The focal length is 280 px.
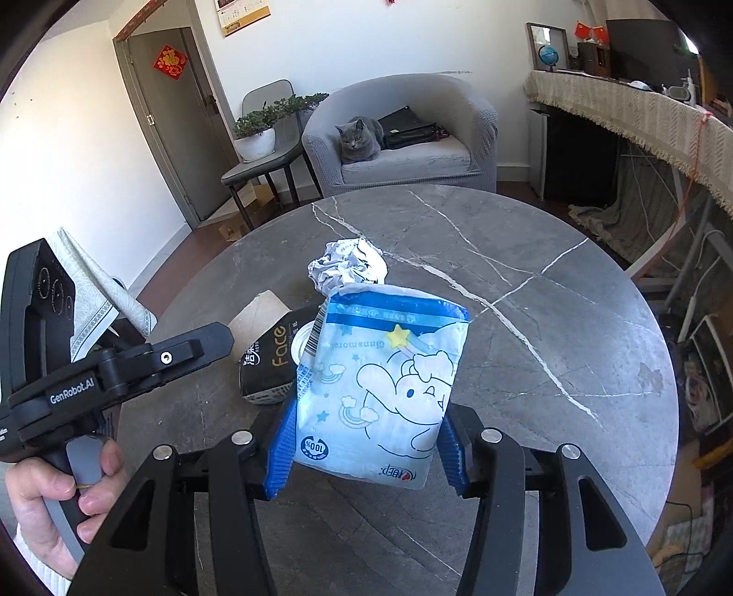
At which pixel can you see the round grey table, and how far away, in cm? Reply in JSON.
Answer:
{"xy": [526, 330], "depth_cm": 16.1}

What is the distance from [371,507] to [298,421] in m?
0.065

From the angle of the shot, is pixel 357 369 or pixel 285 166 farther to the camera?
pixel 285 166

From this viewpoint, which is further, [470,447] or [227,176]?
[227,176]

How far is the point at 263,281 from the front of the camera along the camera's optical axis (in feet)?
0.867

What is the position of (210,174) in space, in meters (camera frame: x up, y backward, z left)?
(1.241, -2.098, 1.441)

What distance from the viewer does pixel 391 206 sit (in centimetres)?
31.0

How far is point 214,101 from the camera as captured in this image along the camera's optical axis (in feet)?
6.170

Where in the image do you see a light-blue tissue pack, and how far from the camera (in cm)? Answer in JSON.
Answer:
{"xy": [380, 385], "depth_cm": 9.3}

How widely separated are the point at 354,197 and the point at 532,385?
306 mm

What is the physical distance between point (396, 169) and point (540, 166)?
0.843m

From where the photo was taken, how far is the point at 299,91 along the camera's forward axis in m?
1.191

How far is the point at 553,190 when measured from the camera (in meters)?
1.121

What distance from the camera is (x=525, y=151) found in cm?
123.6

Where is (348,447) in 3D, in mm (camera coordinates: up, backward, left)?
(-48, -90, 6)

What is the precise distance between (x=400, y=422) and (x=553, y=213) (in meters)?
1.450

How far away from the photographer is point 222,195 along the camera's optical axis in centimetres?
228.3

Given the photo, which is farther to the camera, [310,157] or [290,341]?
[310,157]

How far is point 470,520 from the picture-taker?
9.7cm
